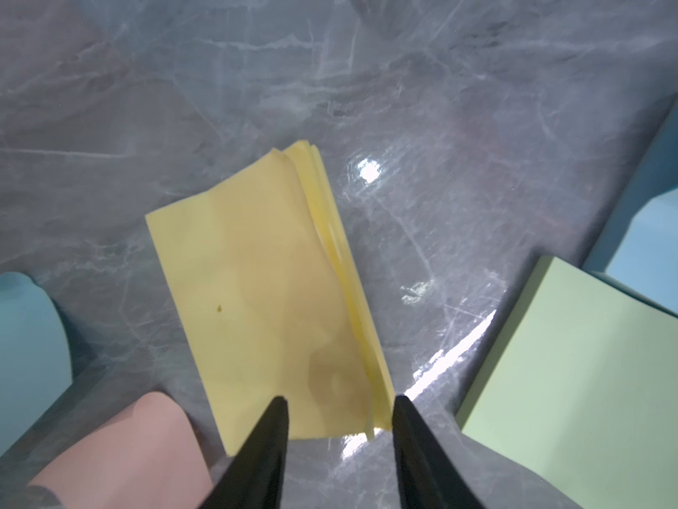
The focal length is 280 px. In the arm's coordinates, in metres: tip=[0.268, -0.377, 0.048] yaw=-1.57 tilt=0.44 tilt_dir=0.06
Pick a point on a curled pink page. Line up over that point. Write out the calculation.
Curled pink page: at (137, 463)
Where the gripper would land: (343, 383)
Offset right in the picture: about -0.096 m
Offset up in the picture: about -0.043 m
Picture right, in the arm's axes = (cos(yaw), sin(yaw)) = (cos(-1.57), sin(-1.57)) = (0.001, -1.000)
Picture up, in the arm's axes = (-sin(yaw), cos(yaw)) = (1.000, 0.001)
Move = offset right * picture right + offset up * picture up = -0.096 * (0.001, -1.000) + (-0.043) * (1.000, 0.001) = (-0.043, 0.096) m
Target = tip + move = (0.268, -0.377) + (-0.043, 0.096) = (0.225, -0.281) m
Distance to move = sqrt((-0.043)^2 + 0.096^2) = 0.105 m
Lined up before the move (within 0.02 m)? 0.105 >= 0.02, so no
